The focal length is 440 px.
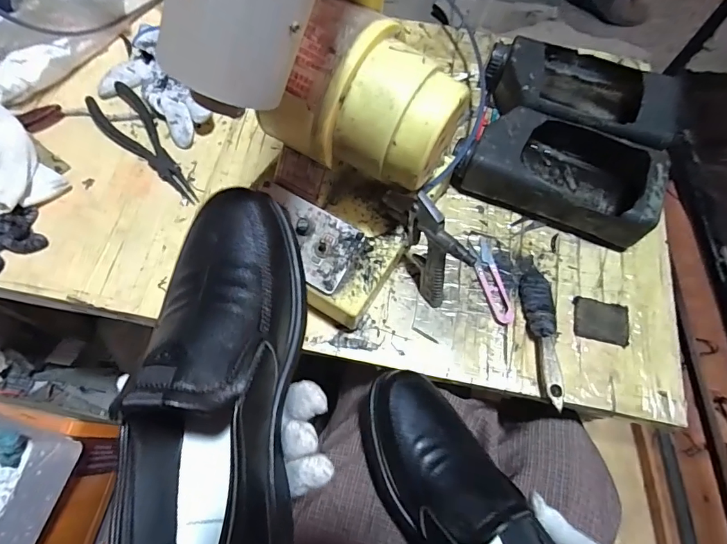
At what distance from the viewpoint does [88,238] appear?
0.481 metres

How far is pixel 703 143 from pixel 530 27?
77.6cm

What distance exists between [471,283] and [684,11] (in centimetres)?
160.8

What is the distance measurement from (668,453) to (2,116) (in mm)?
1111

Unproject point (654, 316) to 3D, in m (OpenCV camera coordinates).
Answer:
(0.316, 0.048, 0.476)

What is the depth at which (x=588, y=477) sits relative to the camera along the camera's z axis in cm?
44.1

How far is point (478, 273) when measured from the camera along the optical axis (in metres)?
0.484

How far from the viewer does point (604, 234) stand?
1.603 ft

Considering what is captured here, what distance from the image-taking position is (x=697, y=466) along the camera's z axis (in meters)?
0.866

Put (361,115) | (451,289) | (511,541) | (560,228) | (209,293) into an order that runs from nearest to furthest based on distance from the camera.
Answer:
1. (209,293)
2. (361,115)
3. (511,541)
4. (451,289)
5. (560,228)

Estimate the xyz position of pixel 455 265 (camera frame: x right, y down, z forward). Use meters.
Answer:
(0.102, -0.008, 0.490)

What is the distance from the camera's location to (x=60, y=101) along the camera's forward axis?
56.4 centimetres

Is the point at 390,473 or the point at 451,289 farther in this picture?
the point at 451,289

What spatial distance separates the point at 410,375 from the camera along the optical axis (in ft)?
1.369

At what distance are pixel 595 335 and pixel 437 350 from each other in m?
0.168

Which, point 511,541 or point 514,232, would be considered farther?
point 514,232

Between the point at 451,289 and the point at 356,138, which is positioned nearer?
the point at 356,138

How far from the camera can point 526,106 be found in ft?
1.691

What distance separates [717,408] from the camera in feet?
3.043

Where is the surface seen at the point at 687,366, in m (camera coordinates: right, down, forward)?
(0.643, 0.188, 0.869)

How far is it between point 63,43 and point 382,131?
48.1cm

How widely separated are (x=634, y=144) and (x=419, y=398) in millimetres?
374

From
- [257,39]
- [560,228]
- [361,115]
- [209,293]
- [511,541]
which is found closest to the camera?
[257,39]
